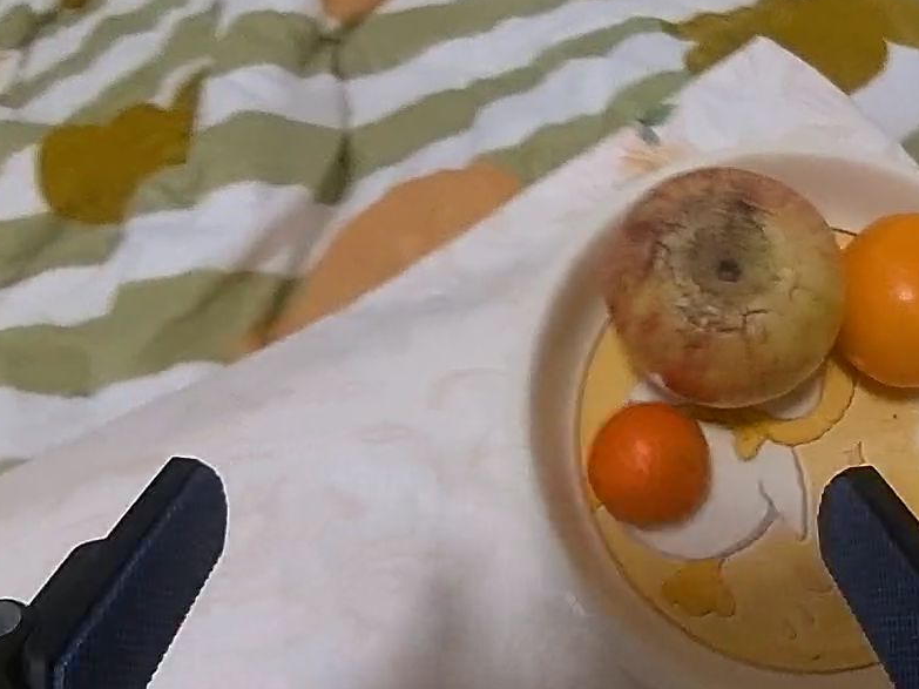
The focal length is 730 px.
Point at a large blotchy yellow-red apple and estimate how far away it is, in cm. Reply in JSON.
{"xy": [720, 281], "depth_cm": 18.9}
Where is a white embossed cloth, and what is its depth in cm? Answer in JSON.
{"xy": [344, 601], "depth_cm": 20.4}
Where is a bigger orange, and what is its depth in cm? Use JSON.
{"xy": [918, 301], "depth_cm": 19.5}
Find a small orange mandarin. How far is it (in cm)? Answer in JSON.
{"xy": [649, 447], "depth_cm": 19.3}
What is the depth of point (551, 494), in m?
0.194
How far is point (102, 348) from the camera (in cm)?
42.6
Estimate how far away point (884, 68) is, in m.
0.445
